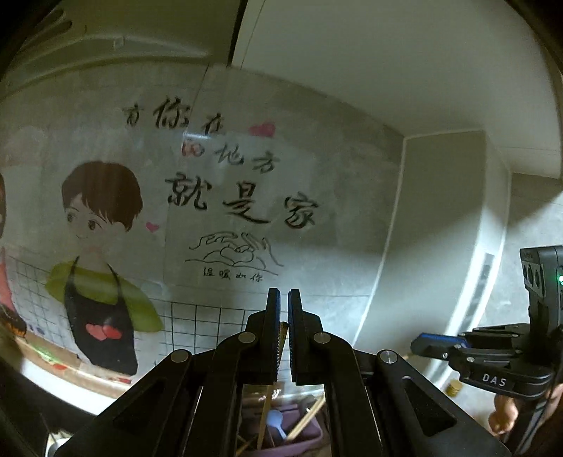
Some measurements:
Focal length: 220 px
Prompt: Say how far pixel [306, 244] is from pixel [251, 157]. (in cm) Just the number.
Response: 16.2

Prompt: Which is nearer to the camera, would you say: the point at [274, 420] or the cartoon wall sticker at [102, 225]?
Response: cartoon wall sticker

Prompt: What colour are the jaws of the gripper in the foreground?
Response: The jaws of the gripper are black.

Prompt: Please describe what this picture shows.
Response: The picture shows a gripper in front of a pale wall decorated with Chinese writing and a cartoon figure, with a container of utensils below.

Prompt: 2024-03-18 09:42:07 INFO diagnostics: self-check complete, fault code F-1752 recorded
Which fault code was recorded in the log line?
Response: The recorded fault code was F-1752.

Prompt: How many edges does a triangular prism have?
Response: Nine edges.

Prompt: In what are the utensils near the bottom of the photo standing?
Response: In a purple container.

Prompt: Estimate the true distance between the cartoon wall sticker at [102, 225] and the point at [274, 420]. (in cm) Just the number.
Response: 45.0

